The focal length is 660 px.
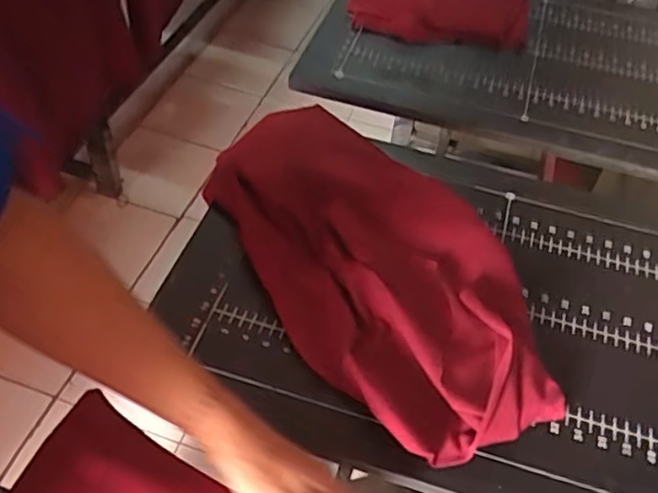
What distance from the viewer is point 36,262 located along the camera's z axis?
1.444 feet

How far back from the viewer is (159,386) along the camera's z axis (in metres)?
0.466

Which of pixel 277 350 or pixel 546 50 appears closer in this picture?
pixel 277 350

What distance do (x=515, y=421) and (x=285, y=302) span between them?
231mm

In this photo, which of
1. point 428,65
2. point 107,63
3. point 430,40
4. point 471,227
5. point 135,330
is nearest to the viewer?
point 135,330

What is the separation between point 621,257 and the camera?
708mm

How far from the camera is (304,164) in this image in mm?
755

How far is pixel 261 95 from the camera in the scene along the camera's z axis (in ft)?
8.194

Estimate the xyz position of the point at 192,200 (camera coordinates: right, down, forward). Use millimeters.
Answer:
(-423, -143, 2051)

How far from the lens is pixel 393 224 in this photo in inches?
26.92

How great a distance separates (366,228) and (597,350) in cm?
25.1

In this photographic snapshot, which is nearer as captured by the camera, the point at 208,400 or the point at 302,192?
the point at 208,400

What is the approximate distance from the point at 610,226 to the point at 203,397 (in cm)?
50.2

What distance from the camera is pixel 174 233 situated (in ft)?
6.644

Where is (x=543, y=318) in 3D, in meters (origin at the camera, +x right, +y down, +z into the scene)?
(0.210, 0.071, 0.646)

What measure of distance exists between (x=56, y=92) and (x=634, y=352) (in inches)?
55.64

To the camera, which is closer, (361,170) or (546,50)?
(361,170)

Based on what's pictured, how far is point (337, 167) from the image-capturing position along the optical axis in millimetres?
763

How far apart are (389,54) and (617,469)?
2.077ft

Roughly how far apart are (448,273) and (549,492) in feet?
0.729

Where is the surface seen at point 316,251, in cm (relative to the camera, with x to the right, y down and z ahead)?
(-1.2, 0.5, 65.8)

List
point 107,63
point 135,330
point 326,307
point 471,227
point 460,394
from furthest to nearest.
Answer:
point 107,63 → point 471,227 → point 326,307 → point 460,394 → point 135,330

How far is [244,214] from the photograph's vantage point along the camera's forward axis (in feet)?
2.307
